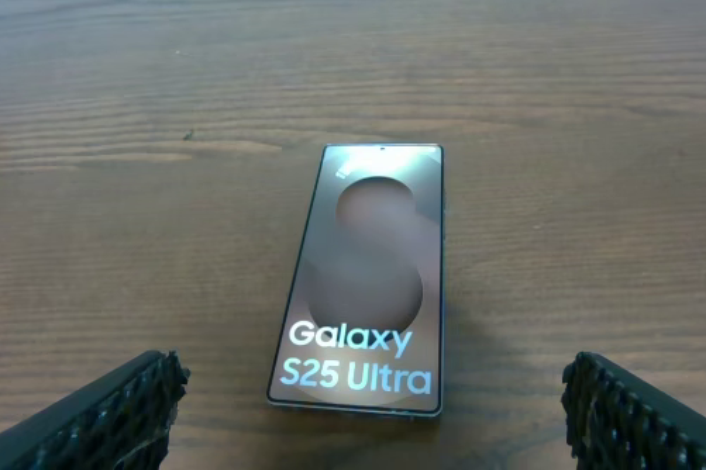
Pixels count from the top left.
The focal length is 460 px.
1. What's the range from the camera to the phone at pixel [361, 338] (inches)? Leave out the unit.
8.3
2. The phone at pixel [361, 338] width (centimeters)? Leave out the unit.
7.5
